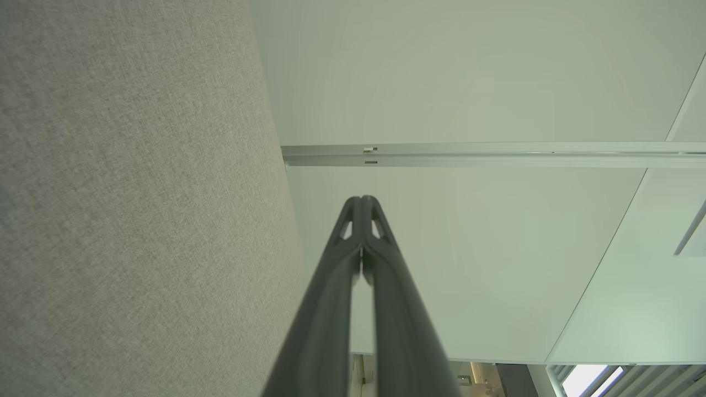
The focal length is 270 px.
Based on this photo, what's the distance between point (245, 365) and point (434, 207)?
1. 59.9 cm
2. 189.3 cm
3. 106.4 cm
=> 1
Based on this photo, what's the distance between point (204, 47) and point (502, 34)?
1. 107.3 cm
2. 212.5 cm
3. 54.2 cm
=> 3
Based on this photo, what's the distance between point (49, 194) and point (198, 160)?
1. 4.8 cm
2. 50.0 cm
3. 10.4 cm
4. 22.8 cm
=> 3
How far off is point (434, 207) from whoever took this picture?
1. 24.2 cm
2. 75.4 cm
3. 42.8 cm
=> 2
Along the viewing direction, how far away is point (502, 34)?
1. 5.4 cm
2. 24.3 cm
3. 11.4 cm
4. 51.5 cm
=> 4
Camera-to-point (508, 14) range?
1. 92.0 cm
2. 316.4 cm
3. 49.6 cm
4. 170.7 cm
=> 3
